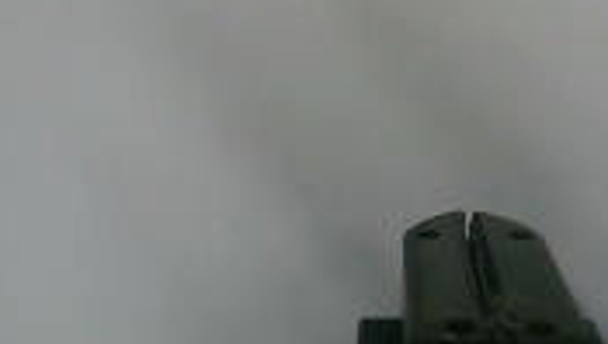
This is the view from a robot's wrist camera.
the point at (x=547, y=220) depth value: 121 mm.
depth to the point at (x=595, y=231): 121 mm.
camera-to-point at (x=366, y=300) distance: 118 mm.
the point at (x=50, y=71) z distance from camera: 132 mm.
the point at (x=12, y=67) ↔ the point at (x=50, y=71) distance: 6 mm.
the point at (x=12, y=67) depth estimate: 133 mm.
